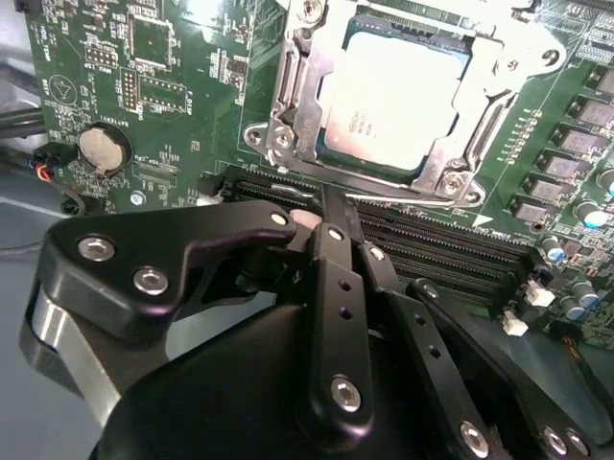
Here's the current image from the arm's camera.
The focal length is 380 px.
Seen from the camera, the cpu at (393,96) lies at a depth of 13.5 cm.
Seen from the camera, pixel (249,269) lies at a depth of 10.6 cm.
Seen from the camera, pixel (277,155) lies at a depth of 16.0 cm.
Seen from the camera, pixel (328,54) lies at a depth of 13.2 cm.
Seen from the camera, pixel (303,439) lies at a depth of 6.0 cm.
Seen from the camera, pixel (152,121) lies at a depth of 16.4 cm.
